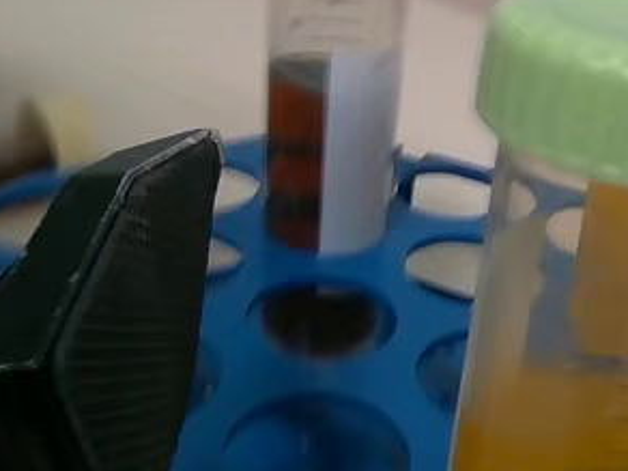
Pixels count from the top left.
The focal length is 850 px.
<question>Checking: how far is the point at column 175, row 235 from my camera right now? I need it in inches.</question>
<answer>3.5</answer>
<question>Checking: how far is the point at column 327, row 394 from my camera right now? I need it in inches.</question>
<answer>5.7</answer>
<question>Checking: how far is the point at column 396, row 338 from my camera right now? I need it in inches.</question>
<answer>6.2</answer>
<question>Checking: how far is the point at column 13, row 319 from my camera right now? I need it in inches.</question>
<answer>2.6</answer>
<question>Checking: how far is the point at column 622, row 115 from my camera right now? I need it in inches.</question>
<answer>2.6</answer>
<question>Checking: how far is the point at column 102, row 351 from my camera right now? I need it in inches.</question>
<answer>2.8</answer>
